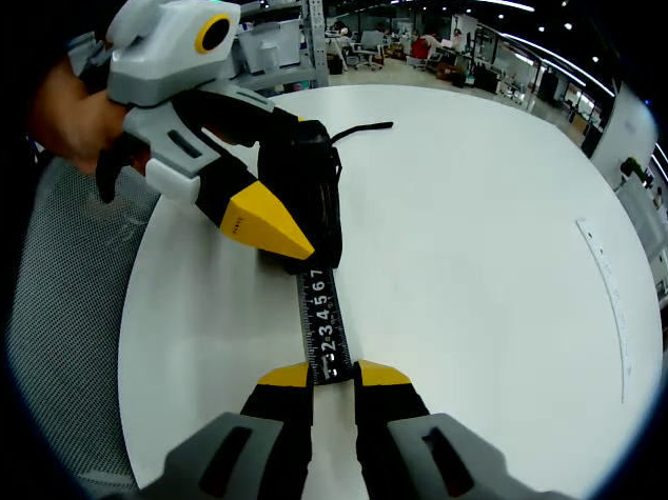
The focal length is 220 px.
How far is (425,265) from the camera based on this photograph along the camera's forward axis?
155mm

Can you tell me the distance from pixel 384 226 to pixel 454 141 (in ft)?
0.664

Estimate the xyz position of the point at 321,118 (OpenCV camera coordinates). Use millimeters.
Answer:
(-19, -203, 299)

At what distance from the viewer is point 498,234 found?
0.167 meters

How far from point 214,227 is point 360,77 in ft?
12.233

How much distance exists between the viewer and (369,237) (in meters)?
0.172

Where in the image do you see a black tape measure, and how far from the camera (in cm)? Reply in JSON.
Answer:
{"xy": [303, 199], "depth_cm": 12.0}

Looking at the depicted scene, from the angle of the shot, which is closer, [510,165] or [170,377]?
[170,377]

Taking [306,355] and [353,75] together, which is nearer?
[306,355]

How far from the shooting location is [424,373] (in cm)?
11.5

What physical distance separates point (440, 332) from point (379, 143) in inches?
8.68

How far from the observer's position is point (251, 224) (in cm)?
10.1

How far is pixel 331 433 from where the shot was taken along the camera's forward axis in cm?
9.9

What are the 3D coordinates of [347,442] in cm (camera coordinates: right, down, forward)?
(0.7, 11.4, 9.5)

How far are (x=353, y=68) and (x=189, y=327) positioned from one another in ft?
14.932

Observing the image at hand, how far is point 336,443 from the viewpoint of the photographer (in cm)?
9.5

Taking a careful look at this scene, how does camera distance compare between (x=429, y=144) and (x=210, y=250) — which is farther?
(x=429, y=144)

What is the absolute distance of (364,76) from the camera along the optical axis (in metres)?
2.745
